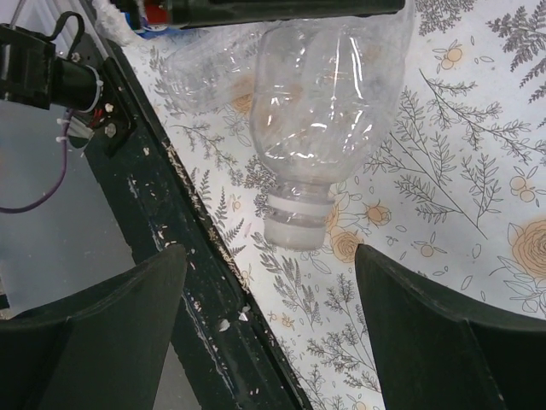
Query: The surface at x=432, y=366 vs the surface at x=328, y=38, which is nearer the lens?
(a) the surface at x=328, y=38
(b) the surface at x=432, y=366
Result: b
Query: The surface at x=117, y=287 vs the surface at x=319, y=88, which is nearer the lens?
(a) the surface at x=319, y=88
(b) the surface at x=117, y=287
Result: b
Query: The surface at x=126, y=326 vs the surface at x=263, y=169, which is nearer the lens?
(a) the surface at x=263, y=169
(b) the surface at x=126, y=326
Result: b
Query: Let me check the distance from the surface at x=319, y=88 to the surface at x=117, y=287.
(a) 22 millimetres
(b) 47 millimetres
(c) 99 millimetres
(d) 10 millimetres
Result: c
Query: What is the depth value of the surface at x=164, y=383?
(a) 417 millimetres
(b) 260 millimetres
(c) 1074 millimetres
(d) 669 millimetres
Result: a
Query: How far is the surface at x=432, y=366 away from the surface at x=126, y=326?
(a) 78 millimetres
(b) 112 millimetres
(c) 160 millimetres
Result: a
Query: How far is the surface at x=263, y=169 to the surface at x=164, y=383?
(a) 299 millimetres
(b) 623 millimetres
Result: a
